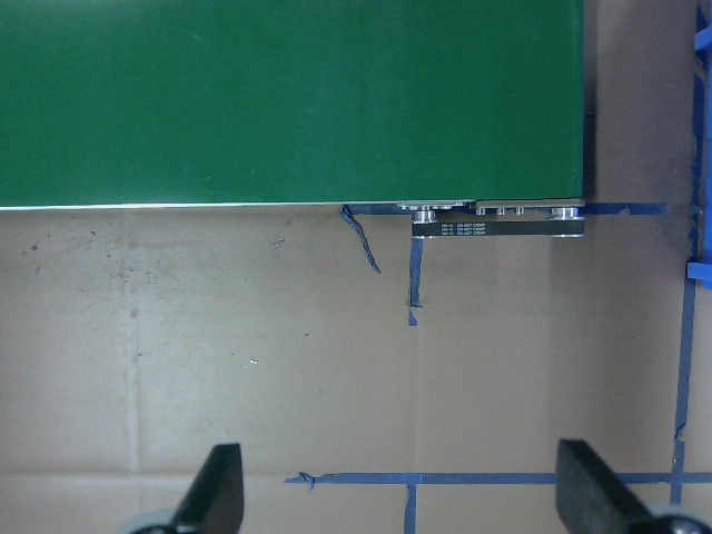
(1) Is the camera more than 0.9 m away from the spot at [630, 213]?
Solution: no
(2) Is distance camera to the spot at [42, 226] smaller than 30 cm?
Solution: no
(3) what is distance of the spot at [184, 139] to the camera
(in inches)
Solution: 14.6 in
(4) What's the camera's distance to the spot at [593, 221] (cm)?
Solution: 44.3 cm
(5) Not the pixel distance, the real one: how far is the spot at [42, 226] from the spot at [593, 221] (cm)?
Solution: 47.4 cm
